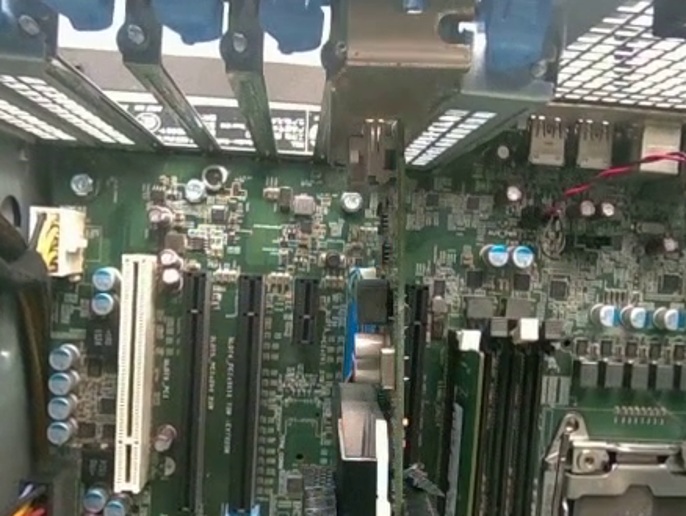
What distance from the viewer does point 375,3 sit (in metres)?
0.12

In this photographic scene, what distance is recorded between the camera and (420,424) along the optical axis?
23.6 cm

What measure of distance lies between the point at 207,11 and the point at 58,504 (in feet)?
0.58

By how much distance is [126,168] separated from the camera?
0.754 feet

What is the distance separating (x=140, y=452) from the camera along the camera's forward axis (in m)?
0.22

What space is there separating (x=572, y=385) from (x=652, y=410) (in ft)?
0.12

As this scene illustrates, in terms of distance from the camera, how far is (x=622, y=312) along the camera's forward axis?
0.791 feet

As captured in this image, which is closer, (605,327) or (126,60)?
(126,60)

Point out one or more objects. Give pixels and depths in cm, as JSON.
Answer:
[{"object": "green motherboard", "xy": [292, 306], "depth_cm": 23.4}]

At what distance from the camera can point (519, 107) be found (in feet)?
0.45

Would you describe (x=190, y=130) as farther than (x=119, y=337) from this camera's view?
No

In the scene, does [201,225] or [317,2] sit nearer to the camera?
[317,2]

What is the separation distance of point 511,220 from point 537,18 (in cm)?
13.1

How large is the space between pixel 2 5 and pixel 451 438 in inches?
7.52

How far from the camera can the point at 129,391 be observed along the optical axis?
21.7 cm

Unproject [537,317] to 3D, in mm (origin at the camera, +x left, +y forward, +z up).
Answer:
(-76, 240, -23)

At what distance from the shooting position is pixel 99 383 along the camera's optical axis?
22.7 centimetres

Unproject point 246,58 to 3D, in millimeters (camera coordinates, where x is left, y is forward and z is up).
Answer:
(19, 126, 40)
